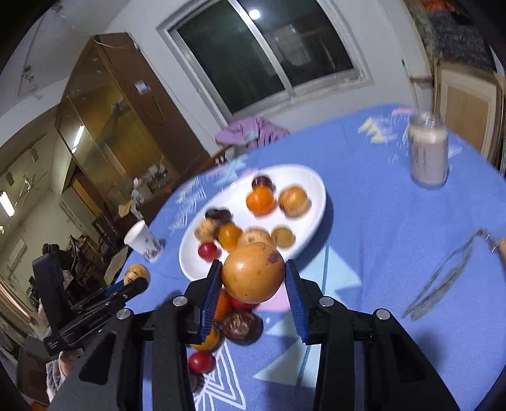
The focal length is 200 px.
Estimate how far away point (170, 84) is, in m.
1.160
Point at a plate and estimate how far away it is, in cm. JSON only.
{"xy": [283, 176], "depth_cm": 35.4}
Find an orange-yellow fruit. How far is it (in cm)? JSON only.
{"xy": [253, 268], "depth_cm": 10.7}
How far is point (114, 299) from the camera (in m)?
0.164
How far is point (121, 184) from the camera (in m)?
1.550
